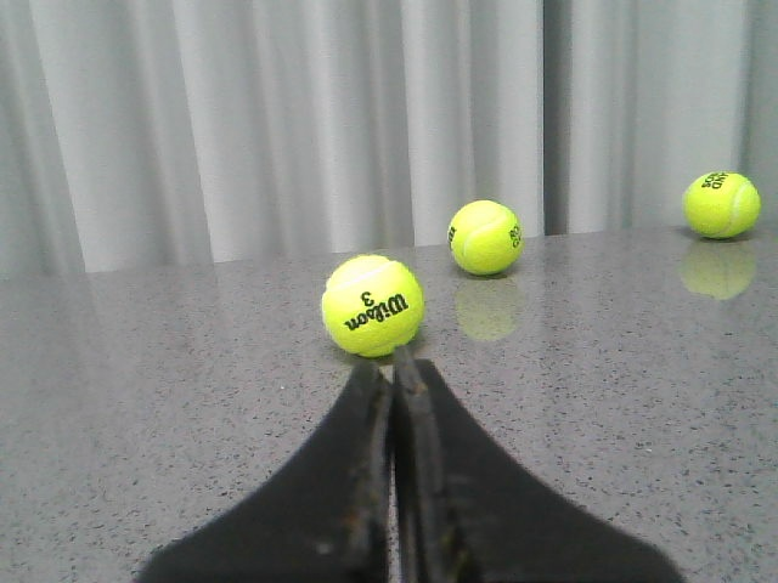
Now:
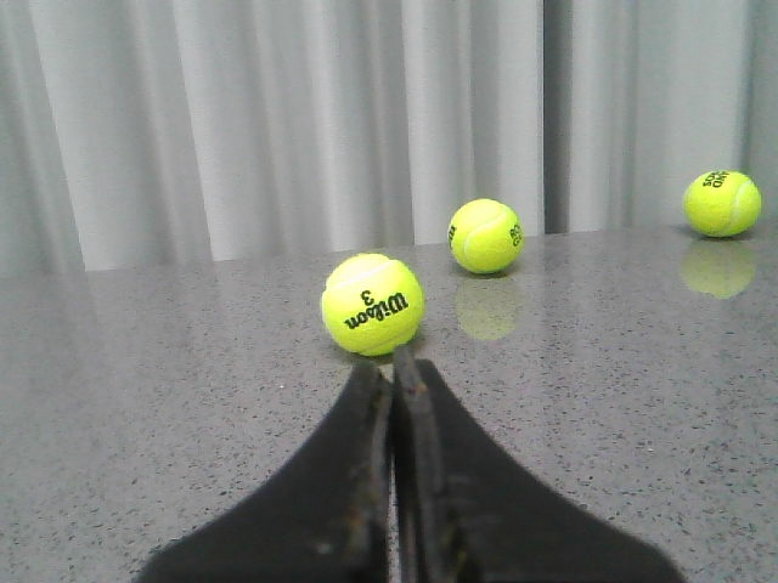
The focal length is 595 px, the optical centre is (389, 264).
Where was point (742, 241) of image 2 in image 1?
[741, 242]
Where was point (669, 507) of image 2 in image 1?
[667, 507]
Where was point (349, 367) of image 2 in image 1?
[349, 368]
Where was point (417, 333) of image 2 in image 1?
[417, 334]
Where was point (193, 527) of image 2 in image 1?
[194, 528]
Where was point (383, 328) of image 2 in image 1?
[383, 329]
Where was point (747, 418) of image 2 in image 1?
[745, 419]
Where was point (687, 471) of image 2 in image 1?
[686, 472]
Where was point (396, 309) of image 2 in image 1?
[396, 310]
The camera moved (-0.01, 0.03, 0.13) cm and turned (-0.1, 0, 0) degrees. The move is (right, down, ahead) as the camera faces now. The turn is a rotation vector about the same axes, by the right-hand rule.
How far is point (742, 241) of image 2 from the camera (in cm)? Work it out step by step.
Match in image 1: (741, 242)
Lens distortion: small
Without the rotation = (741, 242) rotated by (0.1, 0, 0) degrees = (741, 241)
Shift in x = 741 - 742 = -1 px, too small to triangulate
Depth ≈ 57.8 cm
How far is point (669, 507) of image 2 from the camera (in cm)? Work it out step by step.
Match in image 1: (667, 507)
Lens distortion: small
Without the rotation = (667, 507) rotated by (0.1, 0, 0) degrees = (667, 506)
Shift in x = 667 - 669 = -2 px, too small to triangulate
Depth ≈ 24.3 cm
